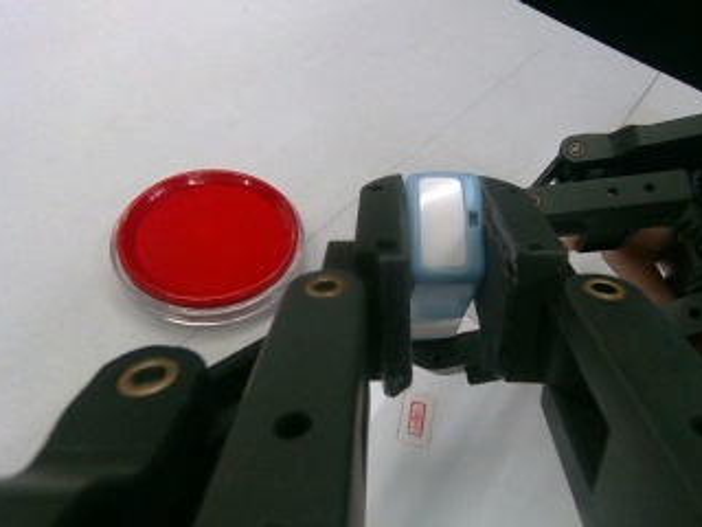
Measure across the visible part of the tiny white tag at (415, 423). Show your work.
True size ≈ 2.0 cm
Endpoints: (413, 444), (419, 393)
Size in the image = √((419 - 413)² + (444 - 393)²) = 51 px
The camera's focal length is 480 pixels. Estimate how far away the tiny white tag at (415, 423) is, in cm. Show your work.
Distance from the camera = focal length · true size / size in the image = 480 · 2.0 / 51 = 18.8 cm
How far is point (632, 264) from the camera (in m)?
0.180
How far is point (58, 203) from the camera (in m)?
0.217
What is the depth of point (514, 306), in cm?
8.8
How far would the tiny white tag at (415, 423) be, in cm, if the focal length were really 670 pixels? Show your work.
Distance from the camera = focal length · true size / size in the image = 670 · 2.0 / 51 = 26.3 cm
